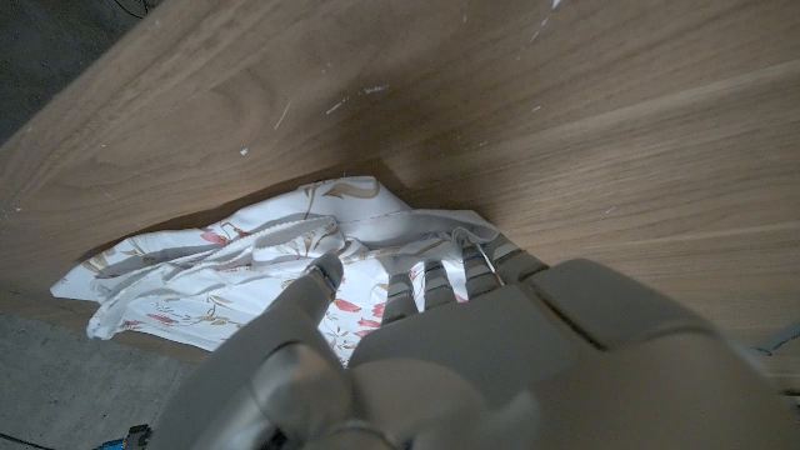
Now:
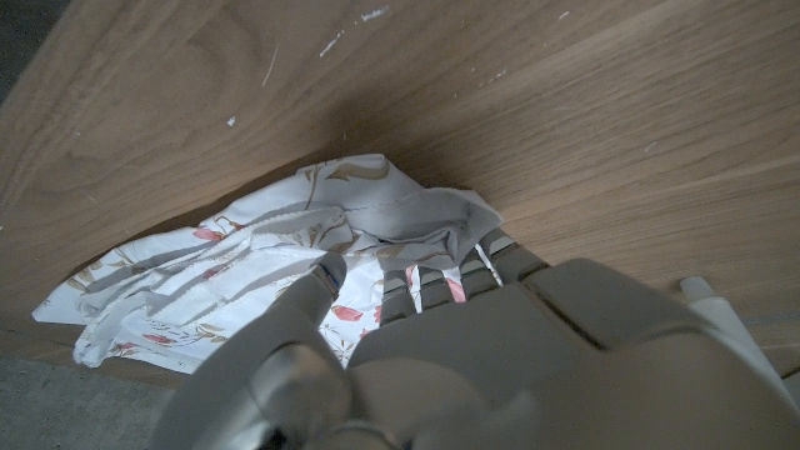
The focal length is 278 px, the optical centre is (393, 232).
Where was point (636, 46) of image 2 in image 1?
[598, 137]
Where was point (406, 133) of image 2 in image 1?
[399, 177]
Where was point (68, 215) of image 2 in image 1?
[85, 206]
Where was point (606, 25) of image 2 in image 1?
[573, 119]
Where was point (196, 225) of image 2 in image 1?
[204, 228]
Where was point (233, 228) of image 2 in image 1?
[237, 234]
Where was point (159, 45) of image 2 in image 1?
[185, 89]
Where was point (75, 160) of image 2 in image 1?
[98, 165]
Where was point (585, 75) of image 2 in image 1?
[555, 152]
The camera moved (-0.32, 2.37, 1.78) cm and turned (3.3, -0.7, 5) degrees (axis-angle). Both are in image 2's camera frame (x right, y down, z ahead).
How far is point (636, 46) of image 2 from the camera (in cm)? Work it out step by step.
Same point in image 1: (598, 137)
Lens distortion: small, but non-square pixels can throw off triangulation
Estimated depth ≈ 9.9 cm
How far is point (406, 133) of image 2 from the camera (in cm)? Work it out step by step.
Same point in image 1: (399, 177)
Lens distortion: small
Without the rotation = (399, 177) rotated by (-3.3, 0.7, -5) degrees = (398, 193)
Parallax in y = 193 - 133 = 60 px
Pixels from centre = 193 - 232 = -39 px
Depth = (focal length × move down - pixels from centre × move ahead) / parallax = (278 × 2.37 - (-39) × 1.78) / 60 = (658.86 - (-69.42)) / 60 = 728.28 / 60 = 12.1 cm
